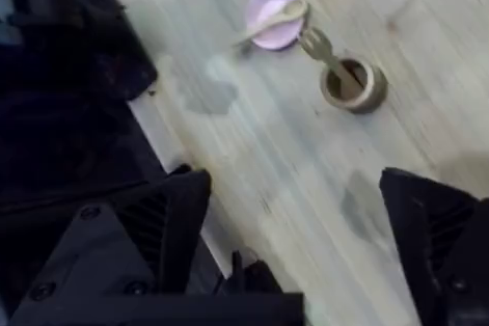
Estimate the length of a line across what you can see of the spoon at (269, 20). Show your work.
Real size ≈ 8.5 cm
Opposite edges: (245, 31), (308, 3)
Size in the image = √((308 - 245)² + (31 - 3)²) = 69 px
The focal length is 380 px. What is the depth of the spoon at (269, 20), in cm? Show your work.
Depth = focal length × real size / size in the image = 380 × 8.5 / 69 = 46.8 cm
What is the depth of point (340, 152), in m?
0.459
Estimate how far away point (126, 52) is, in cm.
55.0
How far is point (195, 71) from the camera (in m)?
0.524
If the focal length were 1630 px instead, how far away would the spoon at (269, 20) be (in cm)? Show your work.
Depth = focal length × real size / size in the image = 1630 × 8.5 / 69 = 200.8 cm
